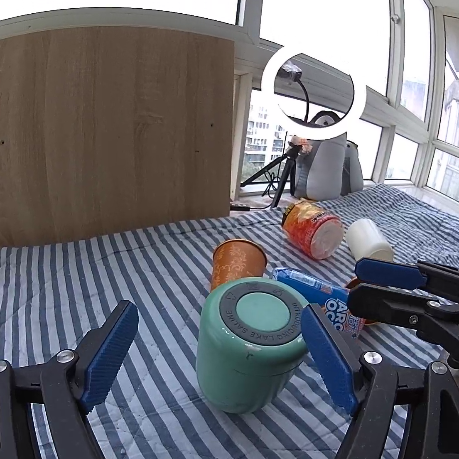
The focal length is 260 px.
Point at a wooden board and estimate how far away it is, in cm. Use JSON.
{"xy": [98, 133], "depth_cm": 38.9}
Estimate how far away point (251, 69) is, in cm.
51.3
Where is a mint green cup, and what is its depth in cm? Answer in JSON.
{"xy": [252, 349], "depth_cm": 12.7}
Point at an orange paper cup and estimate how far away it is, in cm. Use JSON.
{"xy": [237, 262], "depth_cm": 29.9}
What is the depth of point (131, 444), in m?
0.15
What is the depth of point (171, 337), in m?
0.26
